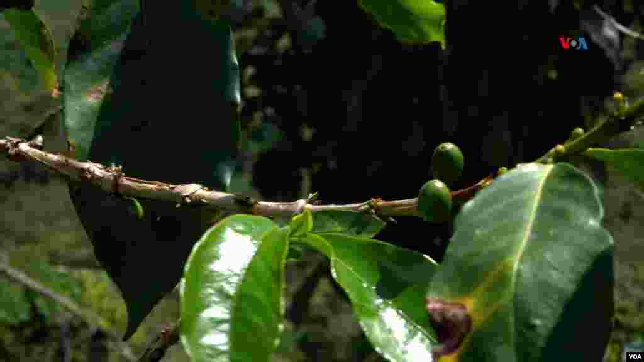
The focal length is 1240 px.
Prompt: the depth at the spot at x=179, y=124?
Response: Looks like 48.1cm.

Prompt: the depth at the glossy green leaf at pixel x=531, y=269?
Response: Looks like 32.9cm.

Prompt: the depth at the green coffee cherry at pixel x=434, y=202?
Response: Looks like 37.6cm.

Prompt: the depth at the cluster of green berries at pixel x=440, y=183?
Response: Looks like 38.0cm.

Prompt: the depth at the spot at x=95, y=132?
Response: Looks like 46.8cm.

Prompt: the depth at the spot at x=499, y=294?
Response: Looks like 32.9cm.

